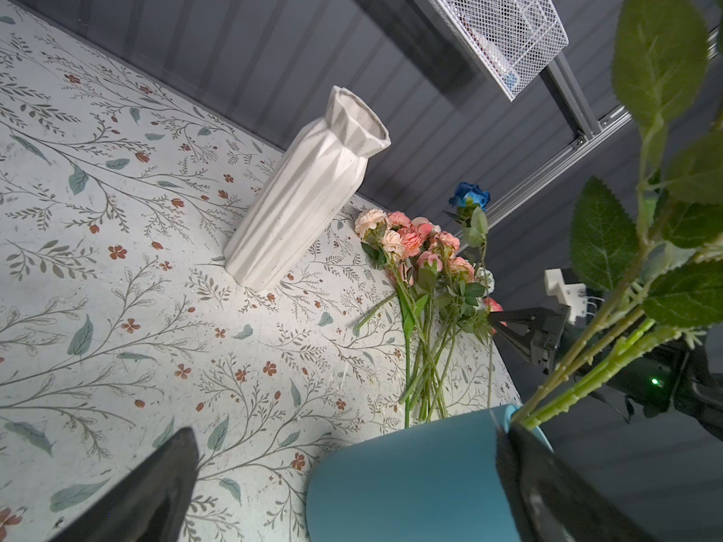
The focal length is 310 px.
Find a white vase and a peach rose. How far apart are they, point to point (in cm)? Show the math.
White vase: at (317, 179), depth ≈ 29.7 cm
Peach rose: at (371, 217), depth ≈ 62.3 cm
Gap in the image plane ≈ 7.8 cm
Depth gap = 62.3 - 29.7 = 32.6 cm
Straight-line distance = √(gap in the image plane² + depth gap²) = √(7.8² + 32.6²) = 33.5 cm
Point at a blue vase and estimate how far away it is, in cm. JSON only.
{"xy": [411, 485], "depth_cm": 22.5}
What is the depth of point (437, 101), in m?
0.668
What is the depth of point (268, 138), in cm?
66.1
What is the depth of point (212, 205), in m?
0.438
